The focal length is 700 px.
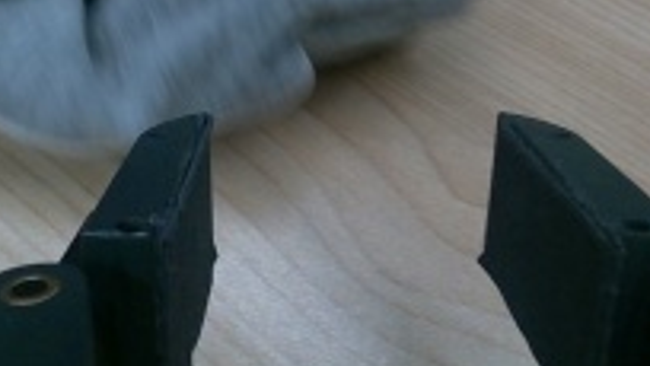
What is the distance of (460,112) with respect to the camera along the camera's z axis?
16.5cm

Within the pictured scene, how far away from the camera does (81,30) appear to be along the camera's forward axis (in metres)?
0.140

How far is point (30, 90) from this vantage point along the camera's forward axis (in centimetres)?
13.1

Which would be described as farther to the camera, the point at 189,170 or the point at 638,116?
the point at 638,116

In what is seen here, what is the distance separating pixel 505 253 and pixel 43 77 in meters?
0.092

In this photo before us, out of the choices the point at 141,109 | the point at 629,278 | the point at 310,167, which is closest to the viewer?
the point at 629,278

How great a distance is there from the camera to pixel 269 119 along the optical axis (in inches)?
6.36

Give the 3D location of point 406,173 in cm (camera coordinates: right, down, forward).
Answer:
(1.8, -0.2, 15.7)

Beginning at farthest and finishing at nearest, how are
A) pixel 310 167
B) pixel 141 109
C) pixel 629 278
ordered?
pixel 310 167 → pixel 141 109 → pixel 629 278

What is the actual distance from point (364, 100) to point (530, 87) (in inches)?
1.60

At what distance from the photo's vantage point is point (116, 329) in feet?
0.234

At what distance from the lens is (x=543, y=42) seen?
17.5 centimetres

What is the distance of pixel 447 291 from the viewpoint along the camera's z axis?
14.6 cm

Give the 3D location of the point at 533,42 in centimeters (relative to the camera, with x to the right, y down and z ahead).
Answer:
(5.3, -3.6, 17.5)

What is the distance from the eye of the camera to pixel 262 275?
145mm

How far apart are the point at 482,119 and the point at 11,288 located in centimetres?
12.2

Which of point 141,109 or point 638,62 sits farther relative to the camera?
point 638,62

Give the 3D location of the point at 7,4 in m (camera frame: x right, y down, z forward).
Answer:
(-0.068, -0.038, 0.143)

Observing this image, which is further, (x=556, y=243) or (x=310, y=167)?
(x=310, y=167)

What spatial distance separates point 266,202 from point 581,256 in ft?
0.283

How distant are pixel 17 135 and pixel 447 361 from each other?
9.6 centimetres

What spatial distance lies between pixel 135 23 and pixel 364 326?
0.079 meters

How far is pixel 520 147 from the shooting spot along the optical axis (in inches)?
3.56
